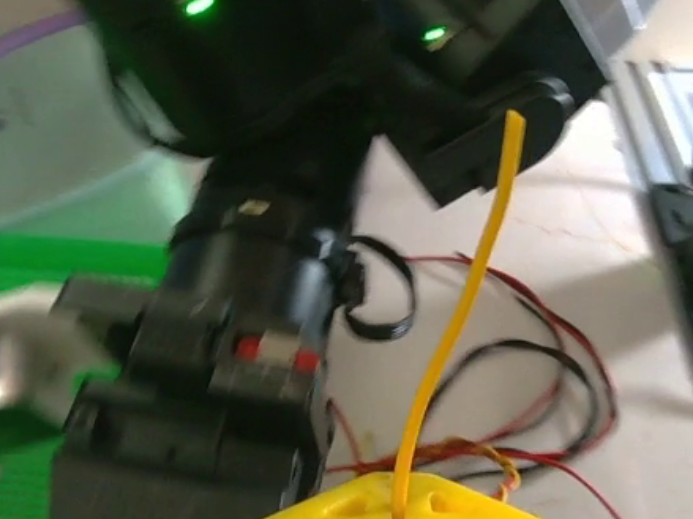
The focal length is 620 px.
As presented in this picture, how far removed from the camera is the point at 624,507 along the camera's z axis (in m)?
0.376

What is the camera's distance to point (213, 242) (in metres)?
0.186

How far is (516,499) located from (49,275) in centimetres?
33.7

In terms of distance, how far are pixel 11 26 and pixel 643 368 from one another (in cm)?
74.7

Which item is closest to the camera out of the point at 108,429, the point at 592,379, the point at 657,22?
the point at 108,429

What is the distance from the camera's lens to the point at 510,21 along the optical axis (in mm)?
180

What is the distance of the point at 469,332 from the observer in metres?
0.469

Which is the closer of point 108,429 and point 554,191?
point 108,429

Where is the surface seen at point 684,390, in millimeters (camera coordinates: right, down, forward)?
(243, 94, 427)

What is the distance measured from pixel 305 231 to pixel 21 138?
417 mm

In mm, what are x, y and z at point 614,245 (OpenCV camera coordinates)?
(231, -12, 519)

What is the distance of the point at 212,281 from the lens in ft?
0.580

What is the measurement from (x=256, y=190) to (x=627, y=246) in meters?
0.419

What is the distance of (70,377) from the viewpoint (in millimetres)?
207

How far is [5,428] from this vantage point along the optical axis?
0.626 feet

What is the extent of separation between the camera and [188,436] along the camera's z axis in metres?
0.160

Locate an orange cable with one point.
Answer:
(464, 305)

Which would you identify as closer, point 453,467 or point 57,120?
point 453,467
